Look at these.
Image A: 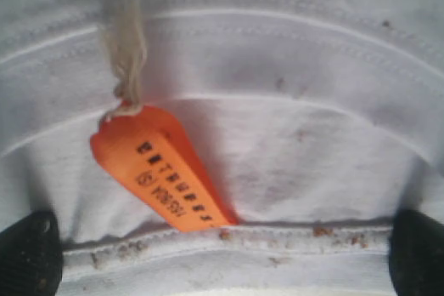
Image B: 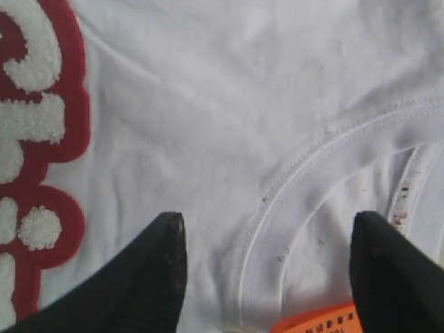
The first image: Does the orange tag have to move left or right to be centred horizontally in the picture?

right

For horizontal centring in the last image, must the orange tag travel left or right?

left

